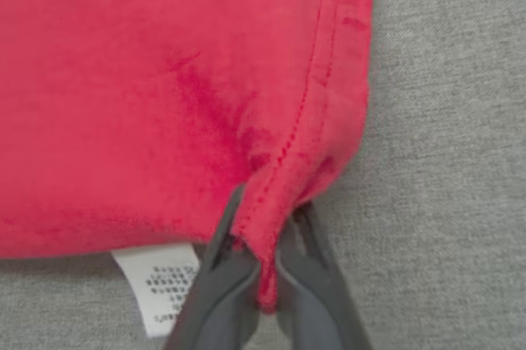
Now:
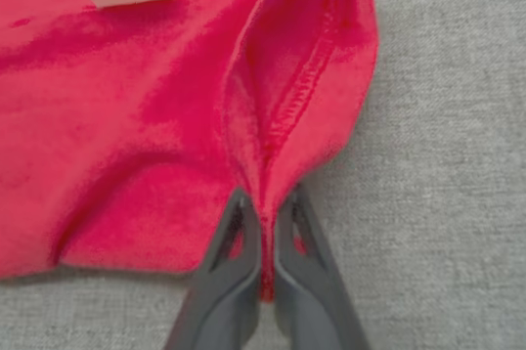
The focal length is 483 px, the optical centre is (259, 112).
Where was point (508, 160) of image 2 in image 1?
[434, 60]
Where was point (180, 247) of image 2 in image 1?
[163, 148]
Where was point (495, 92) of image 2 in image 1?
[424, 7]
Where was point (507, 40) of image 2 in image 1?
out of view
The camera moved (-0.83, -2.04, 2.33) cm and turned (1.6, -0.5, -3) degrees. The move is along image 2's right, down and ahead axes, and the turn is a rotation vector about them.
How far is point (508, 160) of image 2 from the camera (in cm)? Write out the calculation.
Match in image 1: (434, 60)
Lens distortion: small
Without the rotation = (434, 60) rotated by (-1.6, 0.5, 3) degrees = (440, 83)
Disparity in y = 83 - 160 = -77 px
Pixels from centre = 83 - 112 = -29 px
Depth = (focal length * move down - pixels from centre * move ahead) / disparity = (483 * (-2.04) - (-29) * 2.33) / (-77) = (-985.32 - (-67.57)) / (-77) = -917.75 / (-77) = 11.9 cm
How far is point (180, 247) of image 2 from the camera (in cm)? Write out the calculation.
Match in image 1: (163, 148)
Lens distortion: small
Without the rotation = (163, 148) rotated by (-1.6, 0.5, 3) degrees = (165, 157)
Disparity in y = 157 - 247 = -90 px
Pixels from centre = 157 - 112 = 45 px
Depth = (focal length * move down - pixels from centre * move ahead) / disparity = (483 * (-2.04) - 45 * 2.33) / (-90) = (-985.32 - 104.85) / (-90) = -1090.17 / (-90) = 12.1 cm
